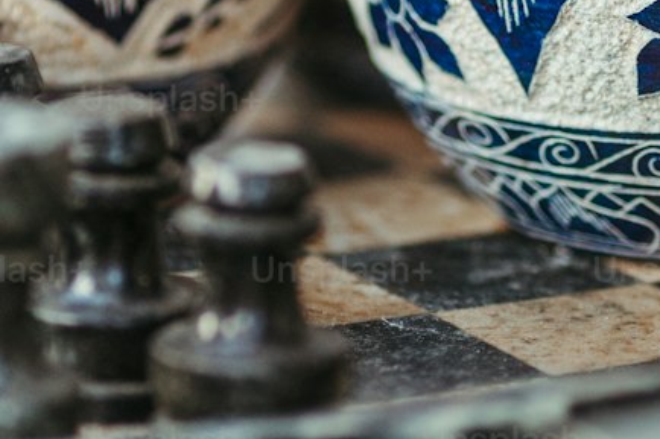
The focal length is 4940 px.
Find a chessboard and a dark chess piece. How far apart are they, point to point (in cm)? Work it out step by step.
Chessboard: pixel (651, 312), depth ≈ 73.2 cm
Dark chess piece: pixel (113, 254), depth ≈ 68.3 cm
Offset across the image ≈ 7.4 cm
Depth offset = 73.2 - 68.3 = 4.9 cm
Total distance = sqrt(offset across the image^2 + depth offset^2) = sqrt(7.4^2 + 4.9^2) = 8.9 cm
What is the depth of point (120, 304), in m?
0.68
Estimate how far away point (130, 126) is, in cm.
67.6
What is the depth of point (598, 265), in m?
0.75
